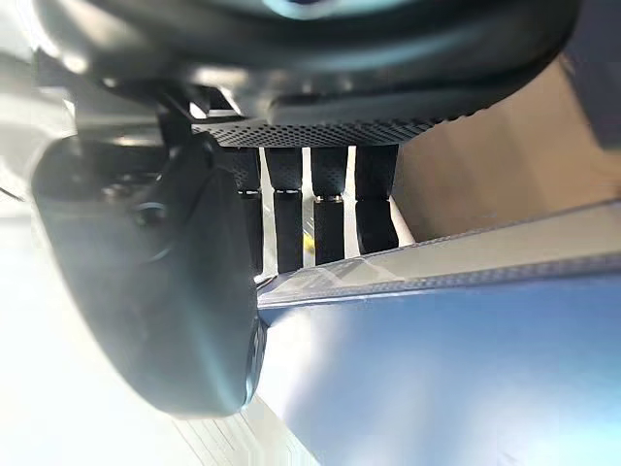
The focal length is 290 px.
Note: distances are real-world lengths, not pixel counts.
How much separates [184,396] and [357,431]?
64mm

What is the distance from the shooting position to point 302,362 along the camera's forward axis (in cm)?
9.4

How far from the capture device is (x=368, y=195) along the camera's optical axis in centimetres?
13.2

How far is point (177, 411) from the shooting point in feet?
0.214

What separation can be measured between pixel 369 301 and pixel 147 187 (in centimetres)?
4.5

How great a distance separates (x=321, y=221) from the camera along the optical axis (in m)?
0.141

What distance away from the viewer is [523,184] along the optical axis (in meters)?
0.507

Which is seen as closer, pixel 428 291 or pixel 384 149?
pixel 428 291

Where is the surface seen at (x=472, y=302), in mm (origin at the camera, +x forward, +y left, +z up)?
(46, -24, -10)

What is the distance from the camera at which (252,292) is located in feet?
0.223

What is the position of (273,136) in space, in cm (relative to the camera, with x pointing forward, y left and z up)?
(8.9, 1.3, 3.0)

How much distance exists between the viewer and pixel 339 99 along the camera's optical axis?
53mm

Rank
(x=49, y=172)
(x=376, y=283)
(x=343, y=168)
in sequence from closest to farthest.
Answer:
(x=49, y=172) < (x=376, y=283) < (x=343, y=168)

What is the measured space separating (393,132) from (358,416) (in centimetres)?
8.9

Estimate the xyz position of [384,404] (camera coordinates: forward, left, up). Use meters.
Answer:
(0.081, -0.019, -0.047)

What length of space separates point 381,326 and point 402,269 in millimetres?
13

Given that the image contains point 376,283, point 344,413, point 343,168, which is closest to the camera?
point 376,283

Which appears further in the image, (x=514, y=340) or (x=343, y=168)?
(x=343, y=168)

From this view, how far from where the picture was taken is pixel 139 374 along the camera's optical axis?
0.055 m

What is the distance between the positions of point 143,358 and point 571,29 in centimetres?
9.4

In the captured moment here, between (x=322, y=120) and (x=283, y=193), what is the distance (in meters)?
0.083

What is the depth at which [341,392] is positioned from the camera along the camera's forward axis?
90 millimetres

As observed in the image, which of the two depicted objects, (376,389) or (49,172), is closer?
(49,172)
